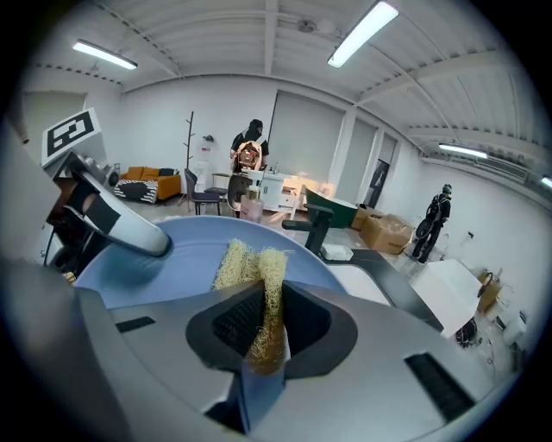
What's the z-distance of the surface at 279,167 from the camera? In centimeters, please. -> It's roughly 265.0cm from the lens.
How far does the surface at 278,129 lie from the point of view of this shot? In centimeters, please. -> 235.1cm, roughly.
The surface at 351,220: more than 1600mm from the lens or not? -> Yes.
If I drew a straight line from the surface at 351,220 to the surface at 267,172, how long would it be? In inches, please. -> About 79.5in apart.
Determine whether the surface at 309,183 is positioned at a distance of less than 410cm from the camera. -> Yes.
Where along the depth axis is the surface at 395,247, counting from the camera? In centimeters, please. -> The depth is 184.7cm.
